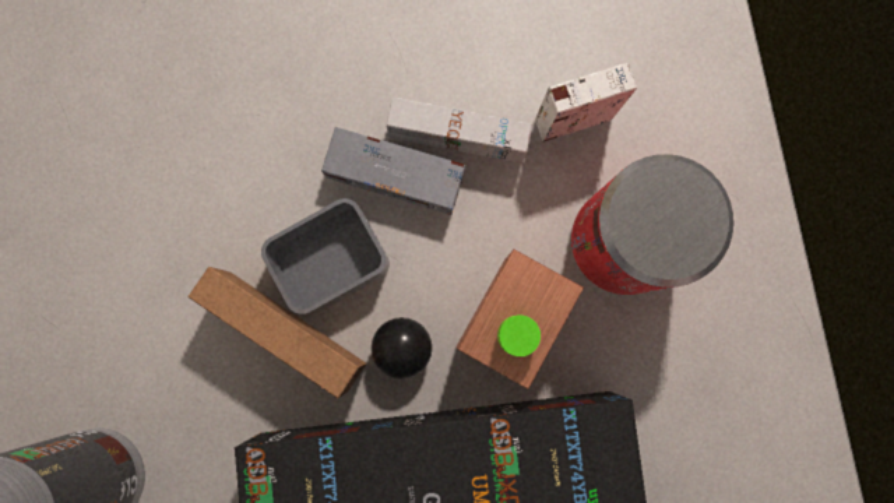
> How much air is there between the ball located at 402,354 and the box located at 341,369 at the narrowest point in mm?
7
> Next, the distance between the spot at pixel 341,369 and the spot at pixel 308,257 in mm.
93
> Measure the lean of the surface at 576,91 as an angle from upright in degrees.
90
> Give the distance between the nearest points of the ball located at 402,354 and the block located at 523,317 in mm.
16
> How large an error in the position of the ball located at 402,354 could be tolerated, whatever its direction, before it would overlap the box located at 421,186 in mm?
75
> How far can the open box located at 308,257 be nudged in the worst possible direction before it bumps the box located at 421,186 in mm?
13
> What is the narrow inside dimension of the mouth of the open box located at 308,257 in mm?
49
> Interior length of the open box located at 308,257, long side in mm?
64
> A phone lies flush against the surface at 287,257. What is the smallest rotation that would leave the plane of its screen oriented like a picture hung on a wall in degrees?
89
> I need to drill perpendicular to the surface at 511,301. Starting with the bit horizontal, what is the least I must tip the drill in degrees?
90
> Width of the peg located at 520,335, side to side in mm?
23
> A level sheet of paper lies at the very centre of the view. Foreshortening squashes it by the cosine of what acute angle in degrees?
5
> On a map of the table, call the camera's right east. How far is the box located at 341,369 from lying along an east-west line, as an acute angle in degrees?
33
